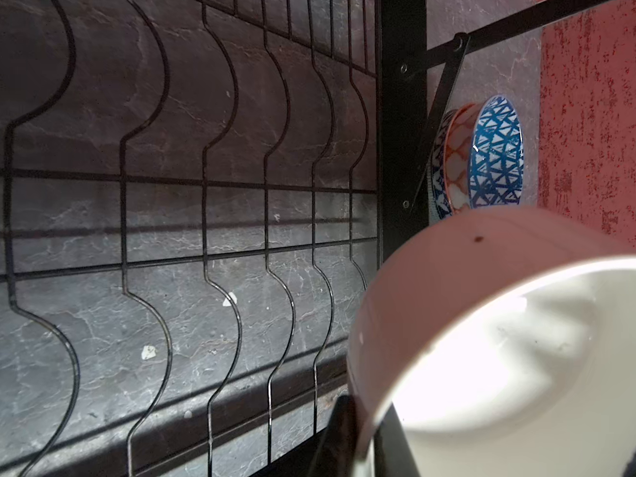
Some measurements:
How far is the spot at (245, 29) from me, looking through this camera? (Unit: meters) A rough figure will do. 0.21 m from the camera.
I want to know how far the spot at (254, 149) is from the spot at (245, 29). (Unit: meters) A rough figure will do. My estimate is 0.07 m.
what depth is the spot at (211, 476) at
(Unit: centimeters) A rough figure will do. Looks like 21 cm.
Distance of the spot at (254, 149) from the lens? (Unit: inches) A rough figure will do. It's 9 in away.
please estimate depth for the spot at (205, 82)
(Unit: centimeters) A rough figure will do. The depth is 20 cm.
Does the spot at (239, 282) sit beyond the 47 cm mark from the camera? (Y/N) N.
